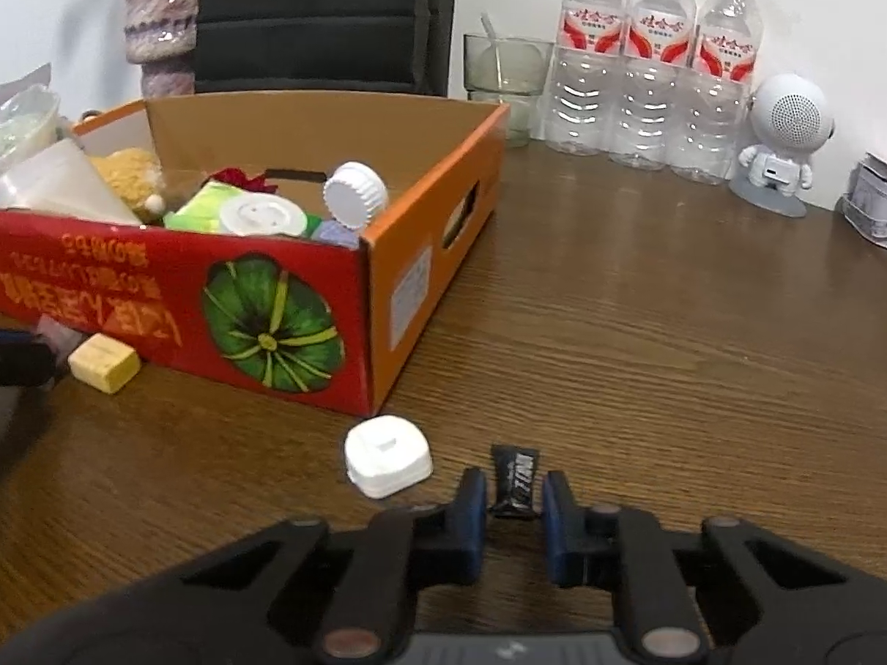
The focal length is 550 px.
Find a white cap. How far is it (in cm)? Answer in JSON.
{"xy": [387, 452], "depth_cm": 17.4}
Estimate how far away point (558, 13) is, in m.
0.473
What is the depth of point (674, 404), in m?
0.223
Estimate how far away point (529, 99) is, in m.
0.486
